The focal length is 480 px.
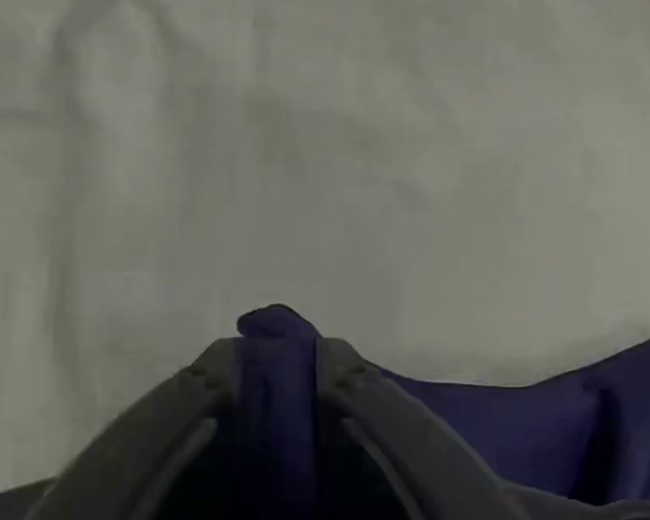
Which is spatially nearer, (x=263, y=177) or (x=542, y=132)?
(x=263, y=177)

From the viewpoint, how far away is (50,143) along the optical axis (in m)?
0.134

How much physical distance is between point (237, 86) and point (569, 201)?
19.2cm

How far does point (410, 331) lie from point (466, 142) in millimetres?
99

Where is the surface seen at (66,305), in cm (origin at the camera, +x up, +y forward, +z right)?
(-1.6, 12.8, -7.5)

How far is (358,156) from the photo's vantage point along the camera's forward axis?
0.622 feet

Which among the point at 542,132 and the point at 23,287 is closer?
the point at 23,287

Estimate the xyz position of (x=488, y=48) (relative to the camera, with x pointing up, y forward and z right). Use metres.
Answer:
(0.121, 0.254, 0.100)

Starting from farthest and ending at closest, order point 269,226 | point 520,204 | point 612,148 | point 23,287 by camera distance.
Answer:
1. point 612,148
2. point 520,204
3. point 269,226
4. point 23,287

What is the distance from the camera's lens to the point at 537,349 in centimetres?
20.9

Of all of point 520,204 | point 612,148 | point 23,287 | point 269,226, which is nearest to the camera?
point 23,287

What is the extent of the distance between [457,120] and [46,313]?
0.195 meters

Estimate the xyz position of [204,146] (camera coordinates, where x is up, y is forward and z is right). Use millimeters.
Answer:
(39, 161, -42)

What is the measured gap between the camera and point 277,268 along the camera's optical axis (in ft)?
0.533

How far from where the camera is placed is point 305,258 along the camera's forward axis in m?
0.169

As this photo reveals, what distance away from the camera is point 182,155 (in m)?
0.156

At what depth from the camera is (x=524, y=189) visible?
233 mm

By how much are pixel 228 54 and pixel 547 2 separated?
0.935 feet

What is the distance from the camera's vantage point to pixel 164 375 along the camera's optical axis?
13.7cm

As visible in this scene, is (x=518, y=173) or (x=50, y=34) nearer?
(x=50, y=34)

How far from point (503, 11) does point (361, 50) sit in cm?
14.2

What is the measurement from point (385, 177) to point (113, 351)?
122 millimetres

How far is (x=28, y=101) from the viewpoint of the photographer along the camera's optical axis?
0.437 ft
